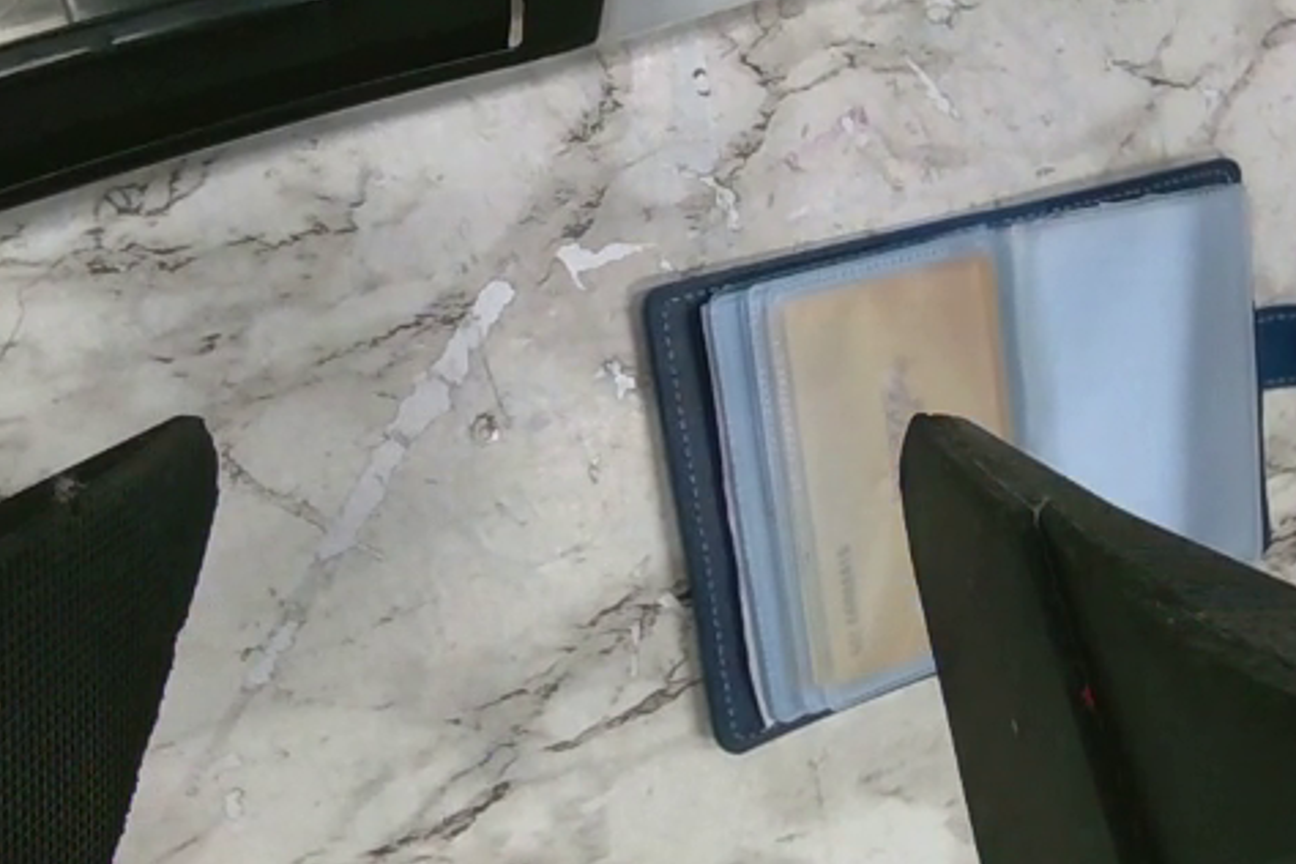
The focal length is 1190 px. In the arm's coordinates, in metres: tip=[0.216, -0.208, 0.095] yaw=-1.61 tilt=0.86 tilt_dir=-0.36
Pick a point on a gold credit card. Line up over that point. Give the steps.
Gold credit card: at (889, 354)
Going straight down, the gripper lands at: (421, 360)
Error right in the picture: about 0.099 m
Error up in the picture: about -0.002 m
Picture right, in the arm's axes = (cos(yaw), sin(yaw)) = (cos(-1.61), sin(-1.61)) = (-0.039, -0.999)
Picture up, in the arm's axes = (-sin(yaw), cos(yaw)) = (0.999, -0.039)
Move = error right * picture right + error up * picture up = 0.099 * (-0.039, -0.999) + (-0.002) * (0.999, -0.039) = (-0.006, -0.099) m
New position = tip + move = (0.216, -0.208) + (-0.006, -0.099) = (0.210, -0.307) m
Length of the move = sqrt((-0.006)^2 + (-0.099)^2) = 0.099 m
Lined up before moving (within 0.02 m)? 0.099 >= 0.02, so no
